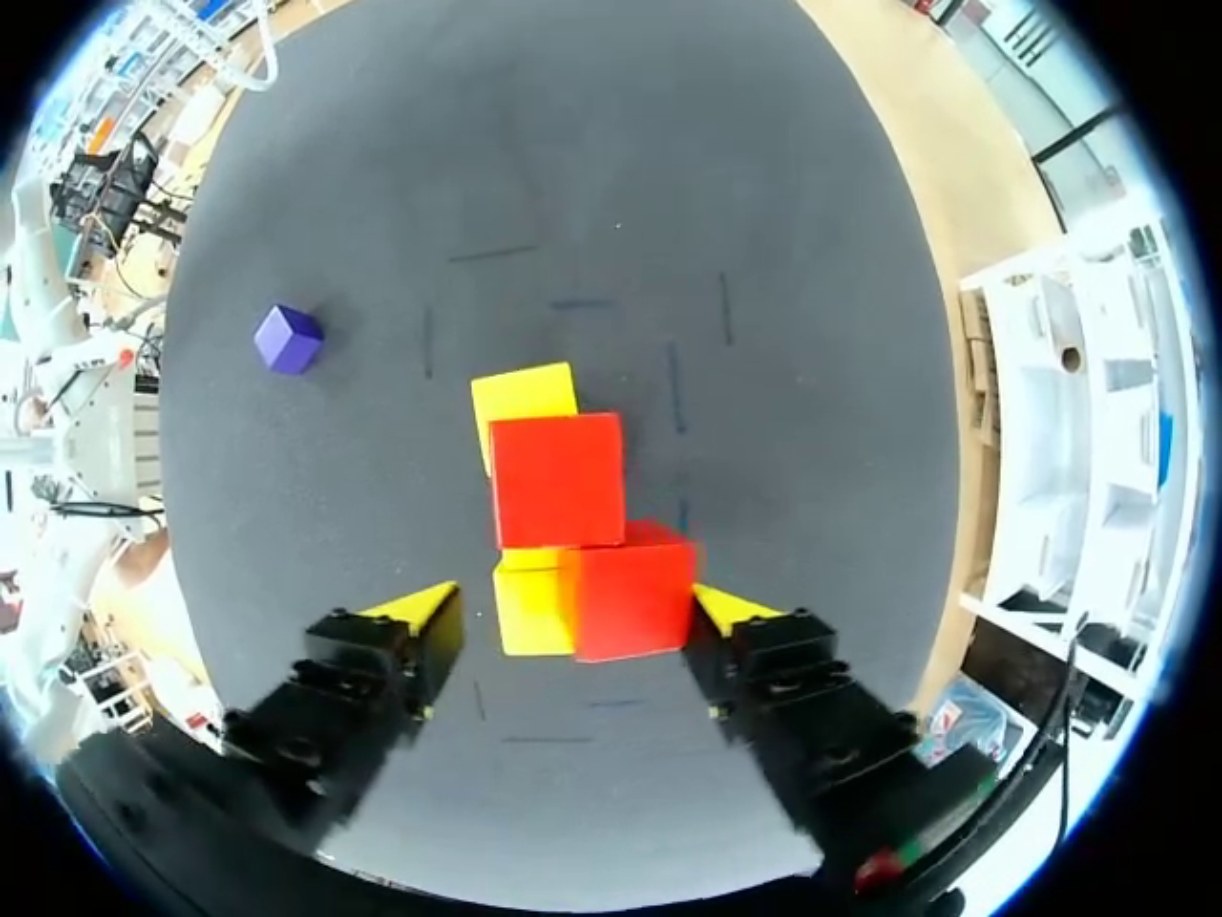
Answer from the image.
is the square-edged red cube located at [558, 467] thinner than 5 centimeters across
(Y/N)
Y

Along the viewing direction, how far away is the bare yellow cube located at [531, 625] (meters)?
0.119 meters

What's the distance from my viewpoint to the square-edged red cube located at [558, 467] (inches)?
3.5 inches

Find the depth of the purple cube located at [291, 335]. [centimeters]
18.1 centimeters

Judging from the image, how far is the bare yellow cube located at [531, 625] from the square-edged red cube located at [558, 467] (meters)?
0.062 meters

